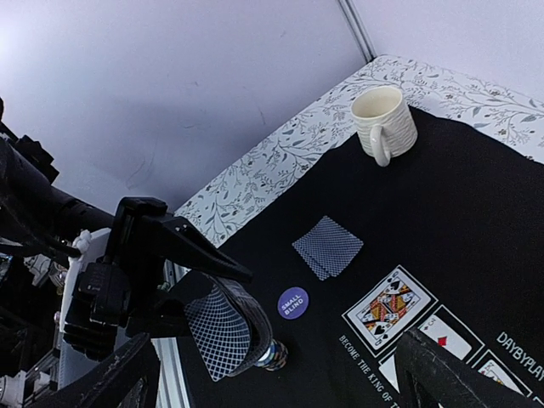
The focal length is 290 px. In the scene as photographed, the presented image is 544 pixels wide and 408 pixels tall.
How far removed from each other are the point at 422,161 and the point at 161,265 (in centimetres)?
38.4

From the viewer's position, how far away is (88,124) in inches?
23.04

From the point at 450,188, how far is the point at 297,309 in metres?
0.267

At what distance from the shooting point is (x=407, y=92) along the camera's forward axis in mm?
527

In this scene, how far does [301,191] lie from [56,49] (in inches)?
24.79

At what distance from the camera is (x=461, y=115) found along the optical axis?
0.414 metres

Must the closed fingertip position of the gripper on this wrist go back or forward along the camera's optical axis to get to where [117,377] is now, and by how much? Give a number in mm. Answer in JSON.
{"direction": "back", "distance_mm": 27}

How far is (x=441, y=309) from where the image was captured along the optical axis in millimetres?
268

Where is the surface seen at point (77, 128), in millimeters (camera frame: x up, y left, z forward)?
(179, 476, 579)

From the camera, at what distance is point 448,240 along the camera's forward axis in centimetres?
31.1

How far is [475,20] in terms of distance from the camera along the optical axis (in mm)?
349

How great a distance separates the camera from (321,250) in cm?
40.8

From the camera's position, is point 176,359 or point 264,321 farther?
point 176,359

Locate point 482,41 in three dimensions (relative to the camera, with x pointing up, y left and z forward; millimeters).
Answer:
(288, -373, 368)

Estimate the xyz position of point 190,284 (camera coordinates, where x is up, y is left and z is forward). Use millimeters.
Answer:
(-152, 154, 511)

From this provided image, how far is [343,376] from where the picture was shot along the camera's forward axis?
28.0cm

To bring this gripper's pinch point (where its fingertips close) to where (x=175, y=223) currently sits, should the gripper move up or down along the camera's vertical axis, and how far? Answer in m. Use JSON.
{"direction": "up", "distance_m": 0.037}

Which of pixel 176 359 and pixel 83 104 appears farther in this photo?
pixel 83 104

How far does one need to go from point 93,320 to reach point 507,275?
364 mm

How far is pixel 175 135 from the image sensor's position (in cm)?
68.4

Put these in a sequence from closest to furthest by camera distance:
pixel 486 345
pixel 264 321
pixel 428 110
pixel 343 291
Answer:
pixel 264 321, pixel 486 345, pixel 343 291, pixel 428 110

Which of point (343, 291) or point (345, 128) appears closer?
point (343, 291)

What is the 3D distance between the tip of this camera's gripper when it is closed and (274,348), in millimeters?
253

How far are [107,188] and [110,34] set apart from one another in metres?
0.392

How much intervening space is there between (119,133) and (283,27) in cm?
47.9

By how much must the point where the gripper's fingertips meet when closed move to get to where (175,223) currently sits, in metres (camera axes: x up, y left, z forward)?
(0.037, 0.072, 0.108)

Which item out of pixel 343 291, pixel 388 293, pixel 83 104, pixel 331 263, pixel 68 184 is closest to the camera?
pixel 388 293
